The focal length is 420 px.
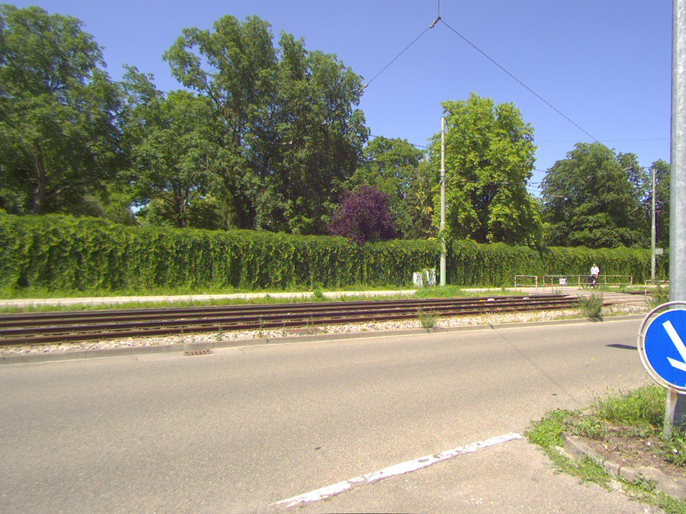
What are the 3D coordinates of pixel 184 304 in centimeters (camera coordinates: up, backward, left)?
(-157, -1477, 538)

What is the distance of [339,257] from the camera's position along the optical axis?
76.6 ft

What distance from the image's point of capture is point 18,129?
812 inches

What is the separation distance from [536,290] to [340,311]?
50.8 ft

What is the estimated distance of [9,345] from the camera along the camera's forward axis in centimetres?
763

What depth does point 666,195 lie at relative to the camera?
3781 cm

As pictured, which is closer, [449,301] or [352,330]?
[352,330]

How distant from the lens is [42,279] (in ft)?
56.8

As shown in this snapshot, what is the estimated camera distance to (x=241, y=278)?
21.0 m

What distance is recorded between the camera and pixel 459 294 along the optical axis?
20.2 m

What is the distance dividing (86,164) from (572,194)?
45.1 m

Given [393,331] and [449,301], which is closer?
[393,331]

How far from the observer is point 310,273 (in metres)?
22.5

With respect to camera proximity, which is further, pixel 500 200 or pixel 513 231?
pixel 513 231

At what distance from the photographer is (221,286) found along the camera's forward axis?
66.2 feet

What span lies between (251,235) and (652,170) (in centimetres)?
3937

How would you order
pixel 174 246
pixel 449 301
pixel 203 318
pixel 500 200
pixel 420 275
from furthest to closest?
1. pixel 500 200
2. pixel 420 275
3. pixel 174 246
4. pixel 449 301
5. pixel 203 318

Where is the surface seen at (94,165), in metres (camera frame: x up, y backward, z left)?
(5.69, -28.72, 16.16)

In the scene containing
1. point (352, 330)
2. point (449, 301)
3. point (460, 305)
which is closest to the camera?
point (352, 330)

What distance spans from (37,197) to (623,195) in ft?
154

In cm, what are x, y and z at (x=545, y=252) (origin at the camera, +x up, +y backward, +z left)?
(29, -3143, -1552)

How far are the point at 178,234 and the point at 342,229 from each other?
8636mm

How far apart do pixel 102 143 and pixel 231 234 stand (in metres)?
9.14
